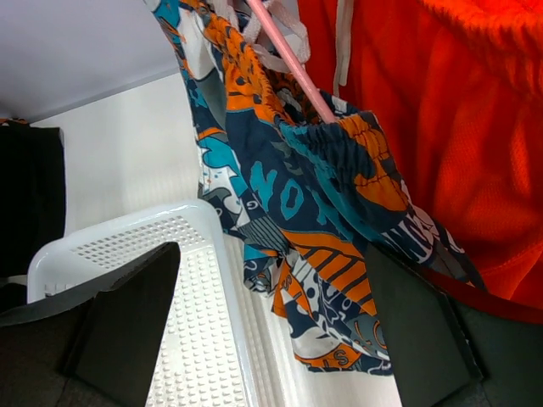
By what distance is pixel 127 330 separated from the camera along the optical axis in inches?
3.91

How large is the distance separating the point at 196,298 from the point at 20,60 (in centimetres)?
47.6

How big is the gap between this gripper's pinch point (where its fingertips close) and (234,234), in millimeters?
351

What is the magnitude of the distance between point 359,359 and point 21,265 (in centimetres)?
55.0

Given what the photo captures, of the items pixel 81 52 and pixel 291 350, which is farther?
pixel 81 52

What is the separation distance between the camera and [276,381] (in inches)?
17.10

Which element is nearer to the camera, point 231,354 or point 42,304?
point 42,304

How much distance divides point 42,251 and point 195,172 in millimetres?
237

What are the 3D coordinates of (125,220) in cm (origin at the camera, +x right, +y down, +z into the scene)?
(-19.1, 1.8, 42.5)

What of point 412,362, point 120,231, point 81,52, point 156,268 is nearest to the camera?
point 412,362

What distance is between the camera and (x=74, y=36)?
51.5cm

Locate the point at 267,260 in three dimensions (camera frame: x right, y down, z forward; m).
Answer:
(-0.010, 0.073, 0.456)

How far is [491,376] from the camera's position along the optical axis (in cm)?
6.5

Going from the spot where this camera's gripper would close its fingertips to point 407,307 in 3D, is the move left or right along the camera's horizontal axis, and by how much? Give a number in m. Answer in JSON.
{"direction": "right", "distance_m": 0.044}

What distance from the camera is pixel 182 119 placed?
57.8 centimetres

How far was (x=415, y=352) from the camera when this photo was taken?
0.328 feet

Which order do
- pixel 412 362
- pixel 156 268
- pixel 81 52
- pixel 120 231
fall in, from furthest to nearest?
pixel 81 52, pixel 120 231, pixel 156 268, pixel 412 362

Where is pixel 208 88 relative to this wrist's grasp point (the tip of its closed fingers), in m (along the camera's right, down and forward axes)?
(-0.052, -0.114, 0.116)

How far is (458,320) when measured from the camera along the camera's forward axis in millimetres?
76

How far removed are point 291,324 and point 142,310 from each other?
34.1cm

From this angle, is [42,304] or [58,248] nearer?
[42,304]

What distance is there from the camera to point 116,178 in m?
0.57

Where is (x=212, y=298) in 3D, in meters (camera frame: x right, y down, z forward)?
(-0.090, 0.133, 0.480)

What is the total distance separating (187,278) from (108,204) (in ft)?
0.65

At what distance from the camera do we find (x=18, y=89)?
1.910ft

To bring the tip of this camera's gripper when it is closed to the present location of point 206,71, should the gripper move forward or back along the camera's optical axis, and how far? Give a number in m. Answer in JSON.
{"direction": "forward", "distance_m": 0.094}

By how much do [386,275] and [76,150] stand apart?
25.19 inches
